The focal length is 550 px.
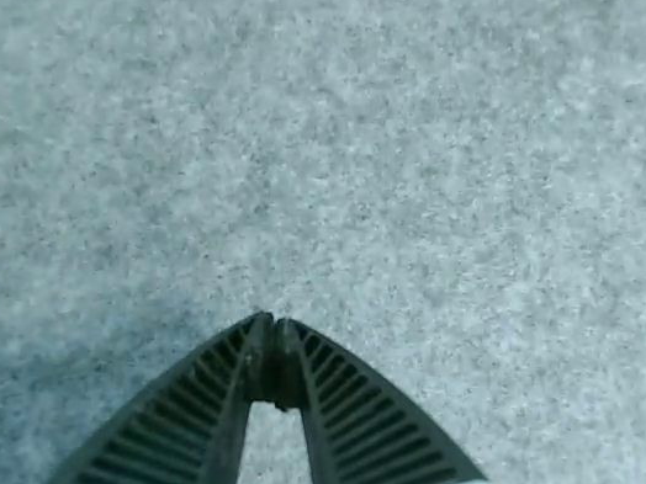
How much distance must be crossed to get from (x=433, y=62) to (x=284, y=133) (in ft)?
0.171

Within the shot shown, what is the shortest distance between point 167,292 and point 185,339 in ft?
0.043

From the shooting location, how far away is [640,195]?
168mm

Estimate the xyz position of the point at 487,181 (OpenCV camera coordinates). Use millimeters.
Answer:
(48, -18, 163)

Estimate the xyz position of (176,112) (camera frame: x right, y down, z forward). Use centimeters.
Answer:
(-4.1, -3.7, 15.6)

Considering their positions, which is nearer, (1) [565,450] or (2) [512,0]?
(1) [565,450]

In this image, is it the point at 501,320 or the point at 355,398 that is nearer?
the point at 355,398

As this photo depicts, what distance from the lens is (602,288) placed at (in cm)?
16.0

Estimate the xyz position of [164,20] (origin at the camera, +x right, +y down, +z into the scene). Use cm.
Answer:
(-4.7, -6.5, 16.2)

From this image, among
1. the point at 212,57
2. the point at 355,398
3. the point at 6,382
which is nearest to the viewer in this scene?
the point at 355,398

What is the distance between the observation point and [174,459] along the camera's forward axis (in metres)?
0.088

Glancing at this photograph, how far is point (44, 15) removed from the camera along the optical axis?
0.520ft

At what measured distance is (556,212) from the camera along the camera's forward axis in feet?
0.536

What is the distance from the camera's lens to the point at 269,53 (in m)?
0.164

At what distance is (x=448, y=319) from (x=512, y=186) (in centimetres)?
4.5

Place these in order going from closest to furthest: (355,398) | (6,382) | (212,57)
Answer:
(355,398) < (6,382) < (212,57)

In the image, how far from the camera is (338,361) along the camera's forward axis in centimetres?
11.2

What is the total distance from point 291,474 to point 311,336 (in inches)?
1.69

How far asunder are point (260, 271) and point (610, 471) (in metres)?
0.107

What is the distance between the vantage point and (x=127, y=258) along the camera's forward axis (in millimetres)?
146

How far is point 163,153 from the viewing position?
0.153 m

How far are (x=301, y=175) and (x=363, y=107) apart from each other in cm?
2.9

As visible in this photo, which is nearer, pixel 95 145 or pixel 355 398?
pixel 355 398
